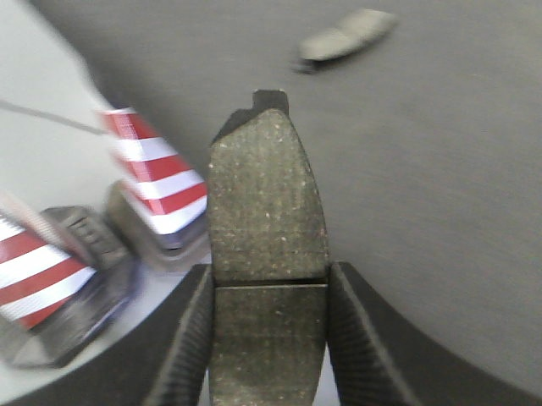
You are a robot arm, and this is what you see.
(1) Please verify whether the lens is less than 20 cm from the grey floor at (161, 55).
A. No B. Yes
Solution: A.
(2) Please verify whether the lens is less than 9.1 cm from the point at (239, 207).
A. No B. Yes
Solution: A.
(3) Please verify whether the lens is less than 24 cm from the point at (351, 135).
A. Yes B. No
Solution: B.
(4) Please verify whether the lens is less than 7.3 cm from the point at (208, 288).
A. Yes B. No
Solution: B.
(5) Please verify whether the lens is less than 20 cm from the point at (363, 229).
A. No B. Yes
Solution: A.
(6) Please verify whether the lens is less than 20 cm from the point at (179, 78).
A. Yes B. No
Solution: B.
